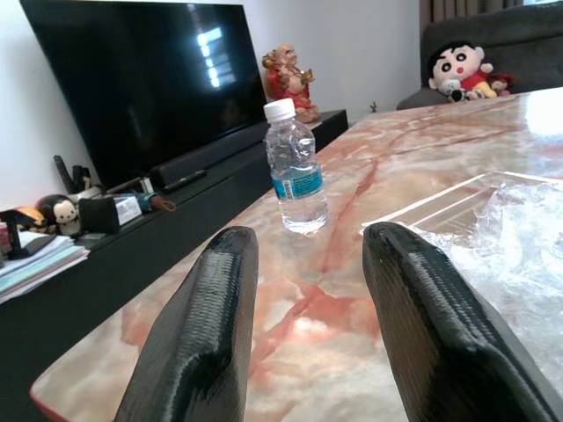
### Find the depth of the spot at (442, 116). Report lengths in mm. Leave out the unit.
712

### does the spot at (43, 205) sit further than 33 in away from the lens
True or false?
true

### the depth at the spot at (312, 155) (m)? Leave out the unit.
0.355

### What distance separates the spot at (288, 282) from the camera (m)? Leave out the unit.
0.300

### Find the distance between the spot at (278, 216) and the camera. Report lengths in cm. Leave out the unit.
43.3

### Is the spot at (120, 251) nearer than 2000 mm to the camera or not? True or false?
true

